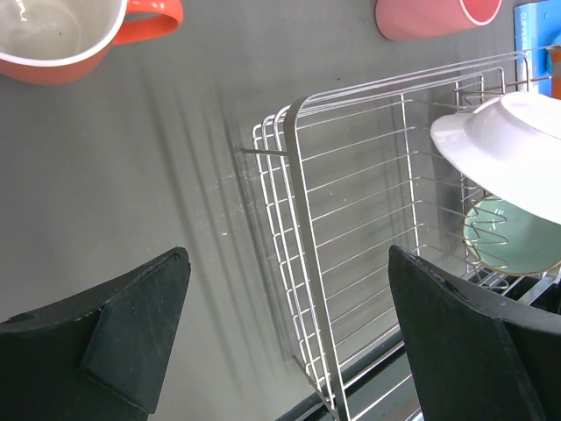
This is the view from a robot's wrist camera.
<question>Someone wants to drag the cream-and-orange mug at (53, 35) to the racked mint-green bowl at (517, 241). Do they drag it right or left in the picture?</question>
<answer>right</answer>
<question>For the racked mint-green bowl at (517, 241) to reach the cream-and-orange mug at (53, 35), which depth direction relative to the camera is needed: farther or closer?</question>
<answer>closer</answer>
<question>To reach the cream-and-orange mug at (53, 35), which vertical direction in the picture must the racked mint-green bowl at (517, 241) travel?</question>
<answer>up</answer>
